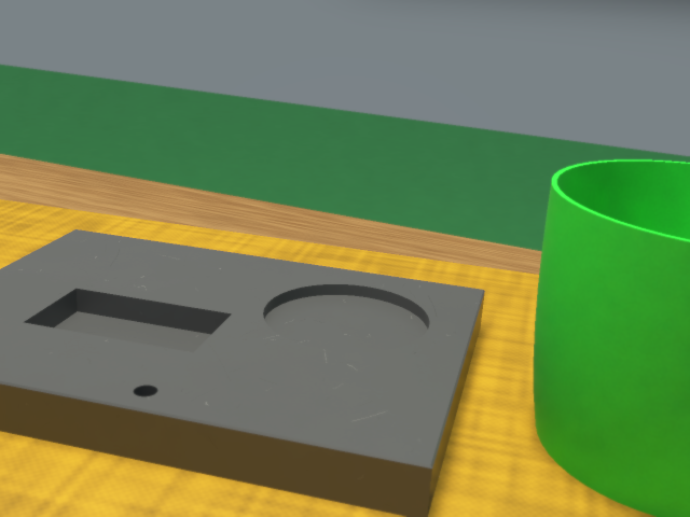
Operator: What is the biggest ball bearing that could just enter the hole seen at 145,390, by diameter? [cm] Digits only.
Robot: 0.6
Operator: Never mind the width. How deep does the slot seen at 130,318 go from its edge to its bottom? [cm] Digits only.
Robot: 0.8
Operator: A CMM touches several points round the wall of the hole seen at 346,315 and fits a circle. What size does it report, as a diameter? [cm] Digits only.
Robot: 5.1
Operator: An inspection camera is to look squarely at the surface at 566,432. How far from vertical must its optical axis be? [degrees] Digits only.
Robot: 82
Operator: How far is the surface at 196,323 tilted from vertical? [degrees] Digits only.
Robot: 0
